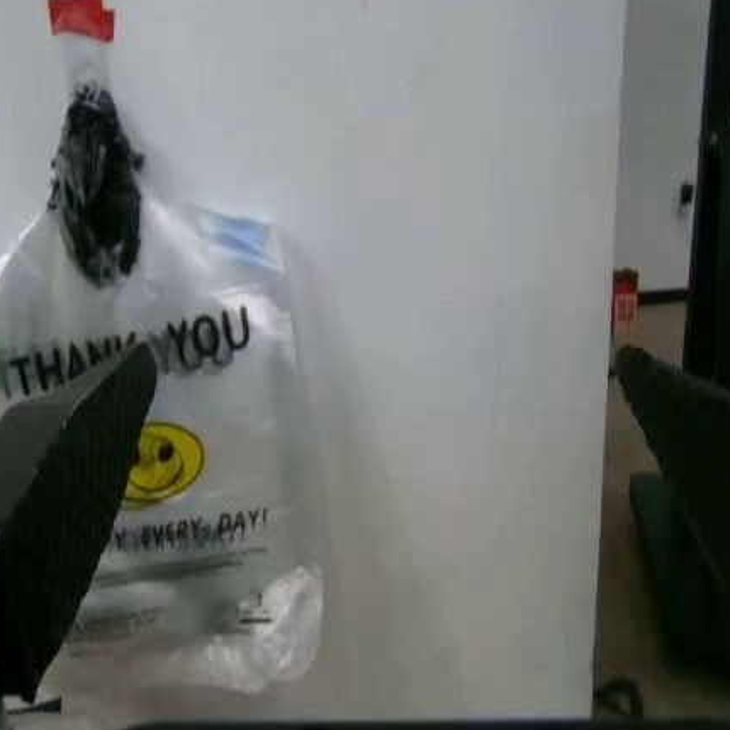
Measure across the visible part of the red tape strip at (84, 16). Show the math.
True size ≈ 5.9 cm
Endpoints: (50, 16), (114, 16)
Size in pixels = 114 − 50 = 64 px
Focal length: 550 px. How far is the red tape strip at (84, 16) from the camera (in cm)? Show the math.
Depth = focal length × true size / size in pixels = 550 × 5.9 / 64 = 50.7 cm
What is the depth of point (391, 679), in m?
0.637
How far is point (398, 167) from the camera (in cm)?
53.6
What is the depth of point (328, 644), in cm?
62.3
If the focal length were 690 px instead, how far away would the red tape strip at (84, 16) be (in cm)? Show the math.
Depth = focal length × true size / size in pixels = 690 × 5.9 / 64 = 63.6 cm
